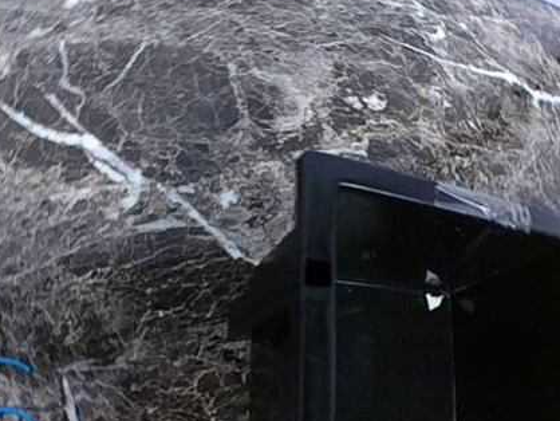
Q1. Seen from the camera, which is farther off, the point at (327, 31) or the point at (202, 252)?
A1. The point at (327, 31).

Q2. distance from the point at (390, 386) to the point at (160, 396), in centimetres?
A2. 9.7 cm.

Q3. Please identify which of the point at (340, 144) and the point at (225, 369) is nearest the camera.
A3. The point at (225, 369).

